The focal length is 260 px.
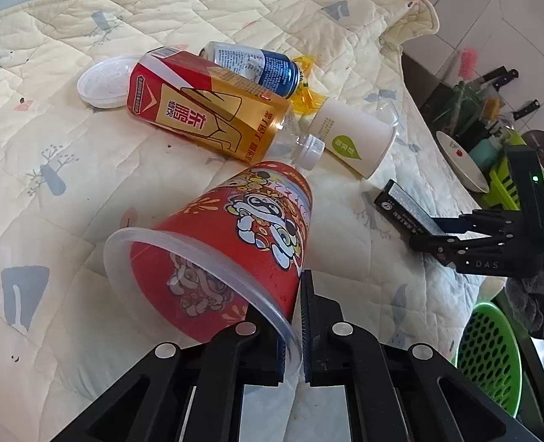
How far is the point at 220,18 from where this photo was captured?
0.273 m

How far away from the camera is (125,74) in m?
0.231

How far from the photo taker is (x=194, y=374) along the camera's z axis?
0.069 m

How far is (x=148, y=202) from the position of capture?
17.3cm

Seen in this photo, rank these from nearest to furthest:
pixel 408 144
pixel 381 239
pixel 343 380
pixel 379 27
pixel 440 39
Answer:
pixel 343 380
pixel 381 239
pixel 379 27
pixel 408 144
pixel 440 39

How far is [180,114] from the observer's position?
18.9 cm

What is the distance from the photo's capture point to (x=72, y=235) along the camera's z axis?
0.137 m

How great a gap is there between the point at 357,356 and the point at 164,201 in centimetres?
16.3

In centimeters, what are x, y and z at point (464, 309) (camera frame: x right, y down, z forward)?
(22.1, 10.7, 22.8)

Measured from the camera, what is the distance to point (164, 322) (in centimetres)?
13.2

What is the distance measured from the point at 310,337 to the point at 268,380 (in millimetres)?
21

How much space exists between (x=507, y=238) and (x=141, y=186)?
0.313m

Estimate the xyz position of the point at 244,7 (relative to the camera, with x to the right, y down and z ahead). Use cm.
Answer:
(-4.8, -30.4, 27.7)

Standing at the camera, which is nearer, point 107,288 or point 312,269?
point 107,288

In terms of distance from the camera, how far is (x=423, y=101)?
1.849 ft

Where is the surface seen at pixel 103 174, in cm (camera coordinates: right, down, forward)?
(-13.3, -3.5, 17.0)

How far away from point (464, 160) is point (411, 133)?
0.241 metres

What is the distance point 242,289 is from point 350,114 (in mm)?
241

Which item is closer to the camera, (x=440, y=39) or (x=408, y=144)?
(x=408, y=144)

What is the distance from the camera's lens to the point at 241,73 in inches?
9.45

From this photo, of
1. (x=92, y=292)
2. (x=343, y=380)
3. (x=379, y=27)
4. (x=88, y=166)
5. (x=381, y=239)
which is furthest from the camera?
(x=379, y=27)

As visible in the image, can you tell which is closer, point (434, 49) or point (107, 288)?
point (107, 288)

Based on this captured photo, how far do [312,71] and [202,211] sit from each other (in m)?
0.338
